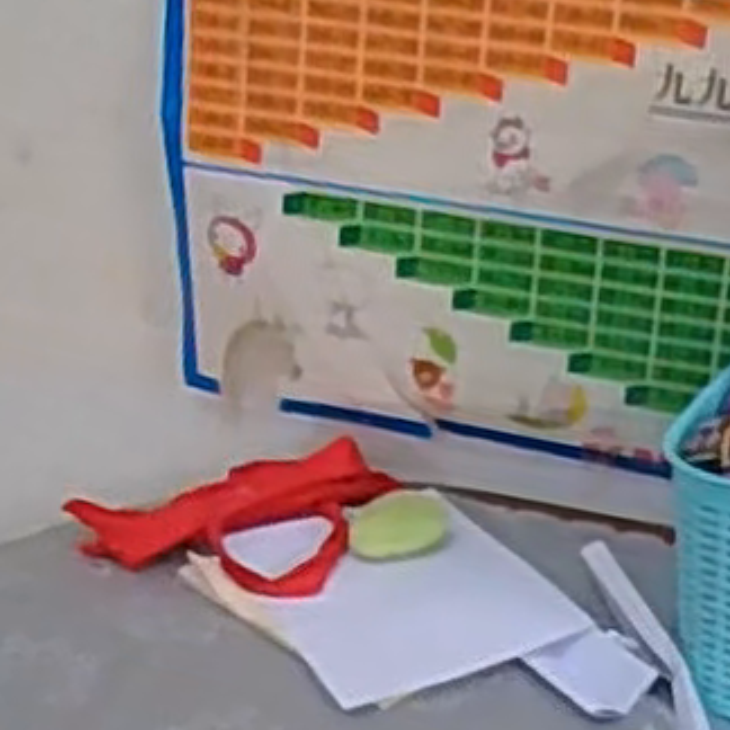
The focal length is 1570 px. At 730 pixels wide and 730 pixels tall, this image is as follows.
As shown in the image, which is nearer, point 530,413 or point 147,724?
point 147,724

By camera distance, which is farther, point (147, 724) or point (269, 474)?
point (269, 474)

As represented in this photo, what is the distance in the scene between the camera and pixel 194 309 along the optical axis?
1.102 meters

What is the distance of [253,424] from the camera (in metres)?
1.107

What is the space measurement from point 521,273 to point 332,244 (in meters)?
0.129

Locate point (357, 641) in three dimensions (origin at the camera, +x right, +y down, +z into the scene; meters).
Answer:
(-0.005, 0.152, 0.858)

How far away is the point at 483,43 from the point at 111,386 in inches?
16.42

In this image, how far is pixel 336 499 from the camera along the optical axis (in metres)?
1.004

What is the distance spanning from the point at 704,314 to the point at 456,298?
0.512 feet

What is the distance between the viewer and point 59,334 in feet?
3.990

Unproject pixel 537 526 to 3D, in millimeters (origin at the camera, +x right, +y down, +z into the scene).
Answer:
(106, 99, 963)

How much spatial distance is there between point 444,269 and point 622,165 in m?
0.134

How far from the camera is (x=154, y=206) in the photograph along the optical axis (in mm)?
1141

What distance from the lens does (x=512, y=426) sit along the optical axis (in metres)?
1.014

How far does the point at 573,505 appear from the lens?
1047 millimetres

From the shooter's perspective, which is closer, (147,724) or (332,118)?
(147,724)

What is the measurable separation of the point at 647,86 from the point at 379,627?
34.3 cm

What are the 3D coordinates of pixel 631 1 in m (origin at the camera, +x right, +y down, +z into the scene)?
(0.151, -0.202, 0.906)

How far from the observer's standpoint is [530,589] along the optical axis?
34.96 inches

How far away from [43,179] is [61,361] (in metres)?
0.141

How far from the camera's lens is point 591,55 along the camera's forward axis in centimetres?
92.3
